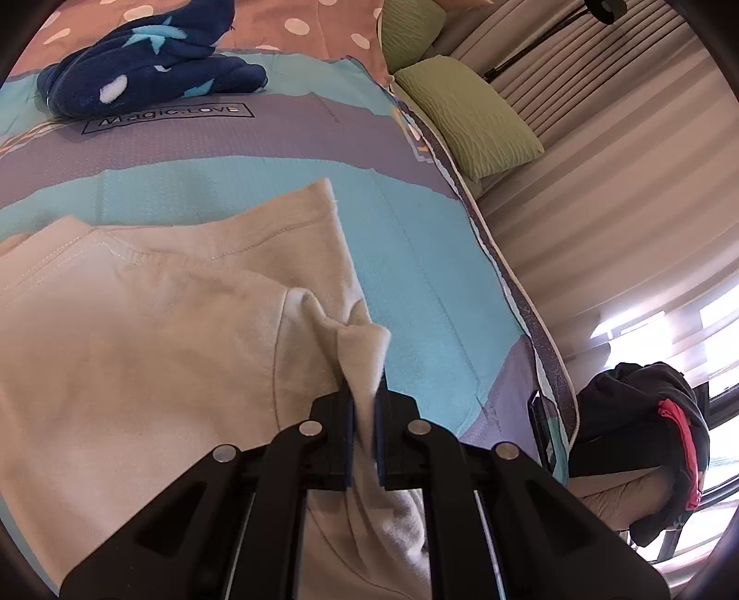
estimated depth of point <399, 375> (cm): 17.9
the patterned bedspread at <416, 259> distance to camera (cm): 25.0
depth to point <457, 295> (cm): 28.3
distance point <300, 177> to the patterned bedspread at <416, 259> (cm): 12.1
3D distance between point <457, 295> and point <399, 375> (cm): 13.7
